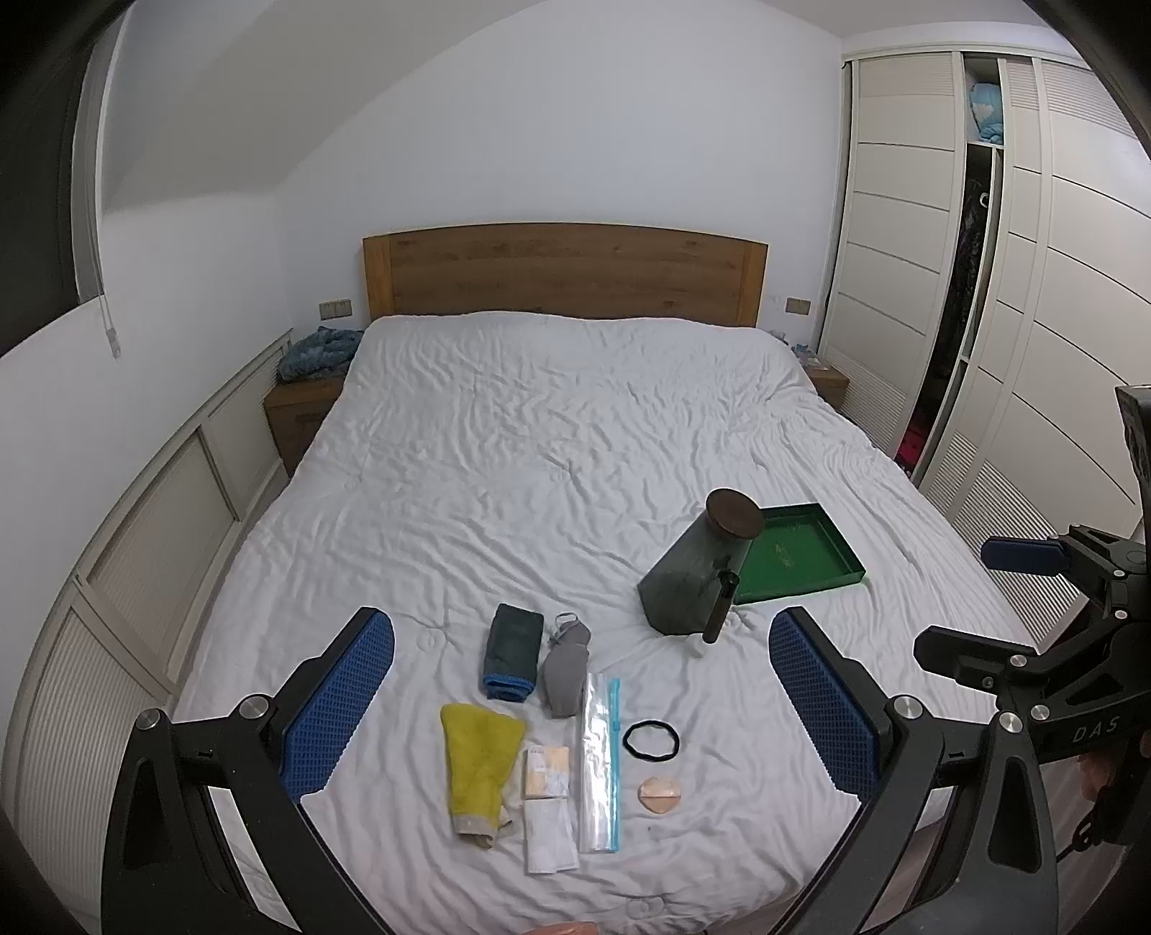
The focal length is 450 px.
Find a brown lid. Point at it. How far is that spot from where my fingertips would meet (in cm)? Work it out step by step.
Where the fingertips would meet: at (577, 601), depth ≈ 13.1 cm
Brown lid: at (734, 514), depth ≈ 60.0 cm
Ahead = object depth - fingertip depth = 60.0 - 13.1 = 46.9 cm
Right of the fingertips ≈ 21.9 cm
Down from the fingertips ≈ 0.6 cm
Straight-line distance = √(ahead² + right² + down²) = √(46.9² + 21.9² + 0.6²) = 51.8 cm
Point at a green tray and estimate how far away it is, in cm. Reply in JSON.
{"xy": [795, 554], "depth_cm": 83.7}
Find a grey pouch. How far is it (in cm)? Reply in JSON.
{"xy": [567, 667], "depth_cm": 55.7}
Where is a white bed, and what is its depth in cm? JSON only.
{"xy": [562, 446], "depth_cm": 111.0}
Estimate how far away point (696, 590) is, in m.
0.635
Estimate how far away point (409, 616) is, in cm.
67.5
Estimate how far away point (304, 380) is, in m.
1.732
